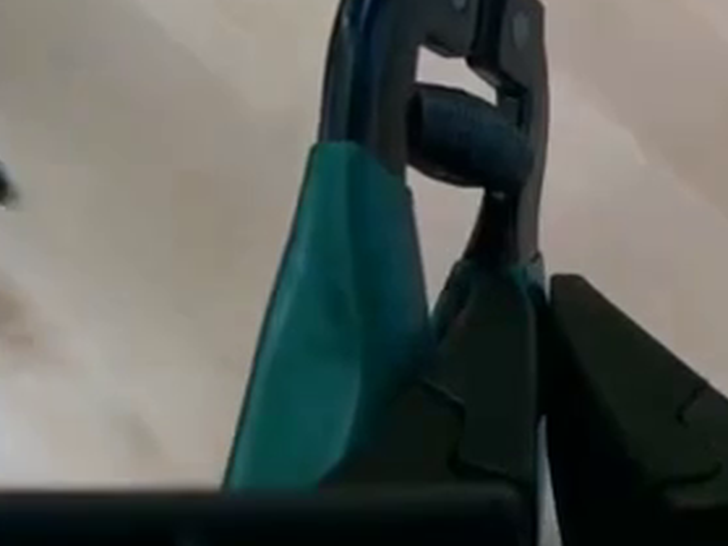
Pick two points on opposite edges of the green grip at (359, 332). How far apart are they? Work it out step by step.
Actual size ≈ 1.6 cm
Edge pixels: (269, 310), (429, 350)
Apparent size = √((429 − 269)² + (350 − 310)²) = 165 px
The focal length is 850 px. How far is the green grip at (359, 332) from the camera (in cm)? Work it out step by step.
Depth = focal length × actual size / apparent size = 850 × 1.6 / 165 = 8.2 cm
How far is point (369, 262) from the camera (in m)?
0.081
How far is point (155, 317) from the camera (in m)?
0.371
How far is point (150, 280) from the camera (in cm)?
37.2
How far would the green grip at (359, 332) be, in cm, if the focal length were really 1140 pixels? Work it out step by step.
Depth = focal length × actual size / apparent size = 1140 × 1.6 / 165 = 11.1 cm
